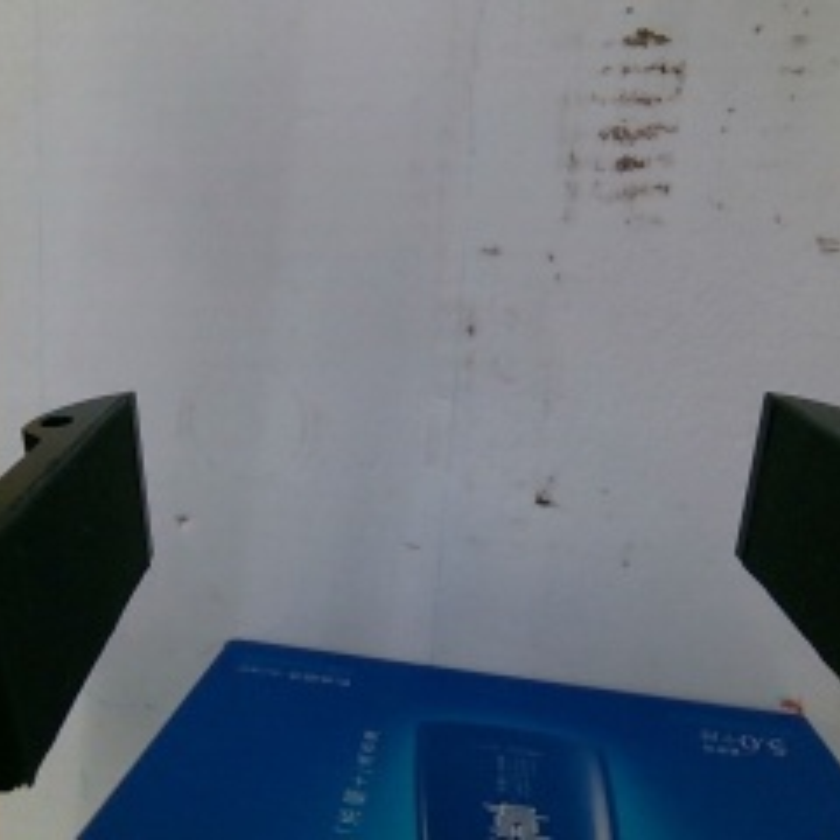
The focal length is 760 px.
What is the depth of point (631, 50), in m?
0.280
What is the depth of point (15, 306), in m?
0.326
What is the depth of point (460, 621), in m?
0.324
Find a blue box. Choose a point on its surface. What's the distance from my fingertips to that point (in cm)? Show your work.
Where the fingertips would meet: at (442, 470), depth ≈ 11.4 cm
Blue box: at (320, 743), depth ≈ 26.6 cm
Forward = object depth - fingertip depth = 26.6 - 11.4 = 15.2 cm
Right of the fingertips ≈ -3.0 cm
Down from the fingertips ≈ 10.6 cm
Straight-line distance = sqrt(forward^2 + right^2 + down^2) = sqrt(15.2^2 + (-3.0)^2 + 10.6^2) = 18.8 cm
